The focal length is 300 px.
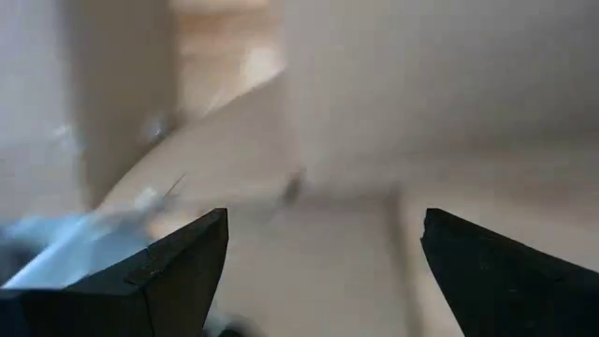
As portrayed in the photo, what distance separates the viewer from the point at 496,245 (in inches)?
2.88

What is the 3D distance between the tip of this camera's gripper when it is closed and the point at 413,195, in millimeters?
107

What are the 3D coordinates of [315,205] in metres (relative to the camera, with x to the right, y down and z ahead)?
(0.014, 0.029, 0.244)

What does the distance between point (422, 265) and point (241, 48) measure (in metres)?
0.243

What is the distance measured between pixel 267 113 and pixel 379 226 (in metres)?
0.137

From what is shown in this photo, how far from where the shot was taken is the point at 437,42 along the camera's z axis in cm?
18.1

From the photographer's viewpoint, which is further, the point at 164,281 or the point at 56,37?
the point at 56,37

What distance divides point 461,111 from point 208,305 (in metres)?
0.167

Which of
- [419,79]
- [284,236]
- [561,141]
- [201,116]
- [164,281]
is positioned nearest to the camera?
[164,281]

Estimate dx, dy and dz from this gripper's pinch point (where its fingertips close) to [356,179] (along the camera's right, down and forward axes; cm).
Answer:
(3.2, -1.1, 11.1)

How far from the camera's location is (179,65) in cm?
36.4

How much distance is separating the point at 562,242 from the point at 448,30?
0.421ft

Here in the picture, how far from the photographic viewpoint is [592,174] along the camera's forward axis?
5.57 inches

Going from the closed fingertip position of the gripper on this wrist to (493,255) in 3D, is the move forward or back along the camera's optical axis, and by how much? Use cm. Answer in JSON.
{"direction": "back", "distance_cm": 3.8}

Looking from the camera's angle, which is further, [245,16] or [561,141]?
[245,16]

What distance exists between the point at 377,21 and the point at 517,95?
0.317 ft

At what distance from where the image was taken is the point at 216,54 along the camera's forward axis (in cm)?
31.7

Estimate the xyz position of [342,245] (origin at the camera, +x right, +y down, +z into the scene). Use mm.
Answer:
(33, 58, 229)

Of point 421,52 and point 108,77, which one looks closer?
point 421,52

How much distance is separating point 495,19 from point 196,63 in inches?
11.31

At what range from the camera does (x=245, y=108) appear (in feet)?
0.954

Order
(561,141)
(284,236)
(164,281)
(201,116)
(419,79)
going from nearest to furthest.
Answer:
1. (164,281)
2. (561,141)
3. (419,79)
4. (284,236)
5. (201,116)

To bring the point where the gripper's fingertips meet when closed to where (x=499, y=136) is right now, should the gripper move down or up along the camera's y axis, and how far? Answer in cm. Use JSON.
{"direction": "up", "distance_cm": 3.7}

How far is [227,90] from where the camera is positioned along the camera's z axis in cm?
30.7

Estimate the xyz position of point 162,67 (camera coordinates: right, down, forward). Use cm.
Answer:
(-16.1, -12.0, 35.8)

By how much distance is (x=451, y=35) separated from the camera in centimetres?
17.6

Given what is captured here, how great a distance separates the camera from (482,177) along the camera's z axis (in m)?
0.170
